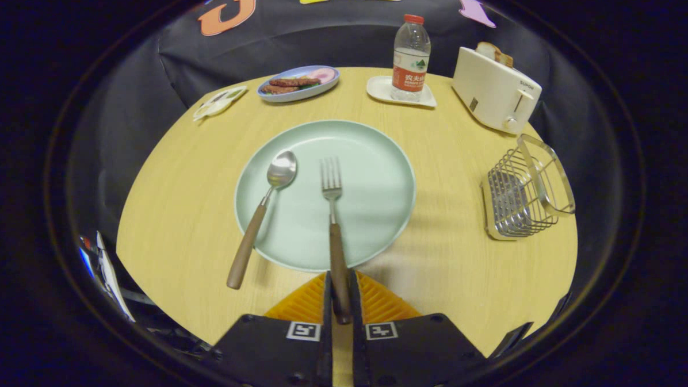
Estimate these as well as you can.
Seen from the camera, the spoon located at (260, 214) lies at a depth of 172 mm.
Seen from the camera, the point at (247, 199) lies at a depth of 200 mm.
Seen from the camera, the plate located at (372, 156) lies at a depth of 226 mm.
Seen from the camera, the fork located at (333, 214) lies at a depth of 187 mm.
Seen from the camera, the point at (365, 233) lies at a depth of 179 mm.
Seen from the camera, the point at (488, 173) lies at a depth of 182 mm.
